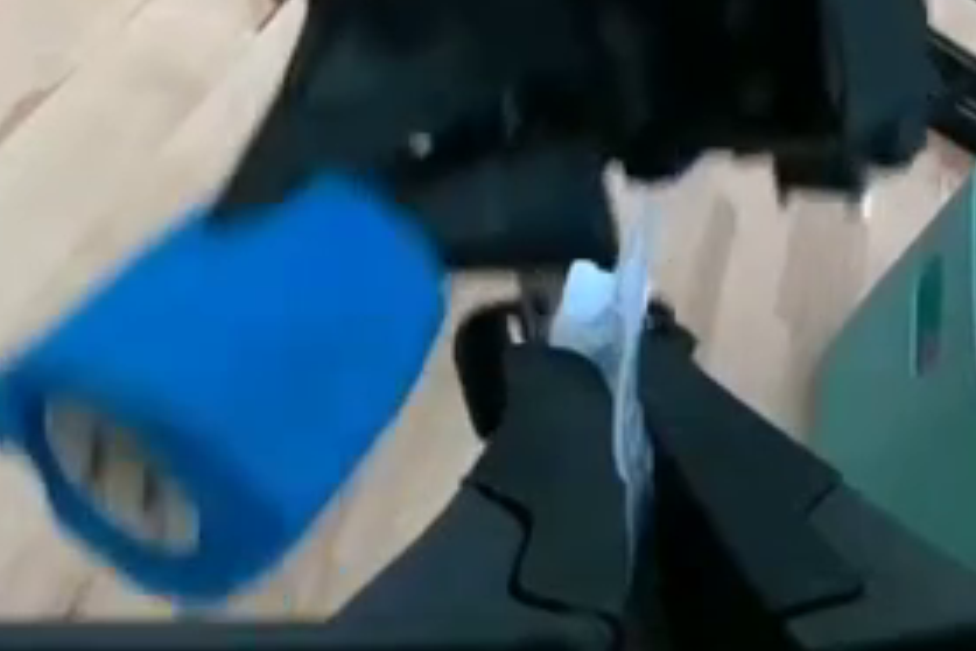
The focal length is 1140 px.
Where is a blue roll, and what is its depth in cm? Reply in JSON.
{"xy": [201, 404], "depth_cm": 15.3}
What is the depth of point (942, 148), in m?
0.682
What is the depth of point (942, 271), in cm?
42.9
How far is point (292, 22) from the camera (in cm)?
50.6
